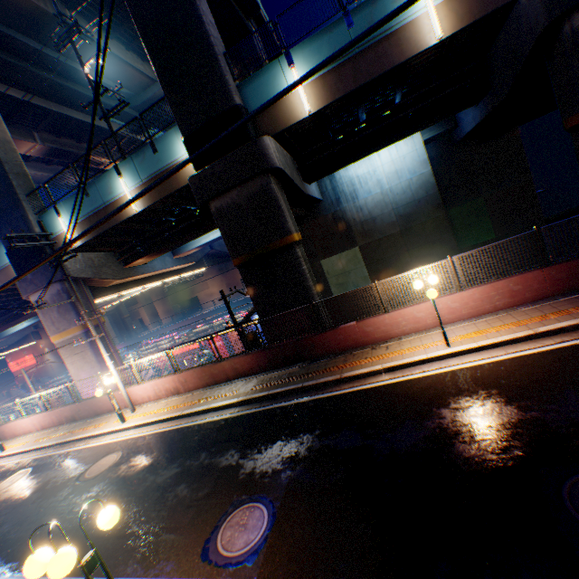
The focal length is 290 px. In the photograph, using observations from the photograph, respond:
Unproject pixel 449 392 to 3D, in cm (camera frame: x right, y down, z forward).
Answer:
(392, 252, 711)

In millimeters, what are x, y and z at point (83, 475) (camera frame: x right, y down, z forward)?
(-7398, 6683, 10406)

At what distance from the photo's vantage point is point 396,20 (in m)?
10.4

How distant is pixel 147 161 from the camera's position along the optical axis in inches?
566

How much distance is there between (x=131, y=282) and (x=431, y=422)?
22421mm

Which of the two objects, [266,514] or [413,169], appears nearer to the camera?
[266,514]

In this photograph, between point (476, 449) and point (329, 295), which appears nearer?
point (476, 449)

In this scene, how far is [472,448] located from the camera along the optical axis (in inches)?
211

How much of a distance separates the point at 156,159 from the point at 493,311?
51.9 ft

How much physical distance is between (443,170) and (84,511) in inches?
1004

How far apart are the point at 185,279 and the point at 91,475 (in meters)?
58.5

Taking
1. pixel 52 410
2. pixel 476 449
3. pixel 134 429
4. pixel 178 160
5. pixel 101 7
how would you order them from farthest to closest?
pixel 52 410, pixel 178 160, pixel 134 429, pixel 476 449, pixel 101 7

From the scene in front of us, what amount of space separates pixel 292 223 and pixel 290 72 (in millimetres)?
5985

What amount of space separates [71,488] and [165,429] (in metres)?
3.23

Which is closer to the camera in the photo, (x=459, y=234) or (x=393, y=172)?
(x=393, y=172)

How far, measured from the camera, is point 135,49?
82.7 ft

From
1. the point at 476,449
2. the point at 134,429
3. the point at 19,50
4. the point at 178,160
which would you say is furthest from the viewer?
the point at 19,50

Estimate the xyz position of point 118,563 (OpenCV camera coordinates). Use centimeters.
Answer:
(-353, 567, 600)

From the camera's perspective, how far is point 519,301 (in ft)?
30.8

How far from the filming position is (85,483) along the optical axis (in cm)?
978

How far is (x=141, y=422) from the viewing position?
495 inches

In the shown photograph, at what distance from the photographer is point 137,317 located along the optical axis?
232ft

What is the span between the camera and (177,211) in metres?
18.0
